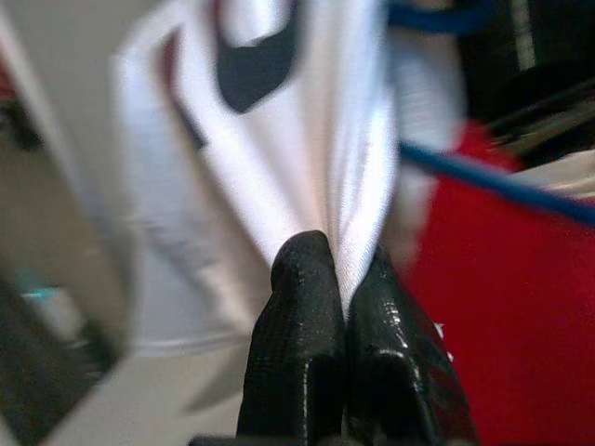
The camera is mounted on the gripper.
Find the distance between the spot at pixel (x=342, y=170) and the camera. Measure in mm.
81 mm.
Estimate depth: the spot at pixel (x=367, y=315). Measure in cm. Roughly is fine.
6 cm.
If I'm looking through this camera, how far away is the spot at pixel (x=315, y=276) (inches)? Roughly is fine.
3 in.
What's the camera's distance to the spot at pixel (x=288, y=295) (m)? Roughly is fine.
0.07 m.
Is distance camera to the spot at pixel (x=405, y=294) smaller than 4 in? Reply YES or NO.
YES.
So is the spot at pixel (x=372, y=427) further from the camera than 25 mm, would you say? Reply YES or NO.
YES.
